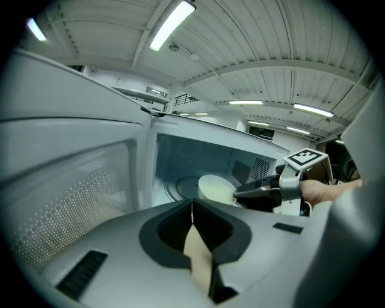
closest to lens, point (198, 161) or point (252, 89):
Point (198, 161).
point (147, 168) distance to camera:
165 millimeters.
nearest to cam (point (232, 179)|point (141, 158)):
Point (141, 158).
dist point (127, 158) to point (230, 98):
4529 millimeters.
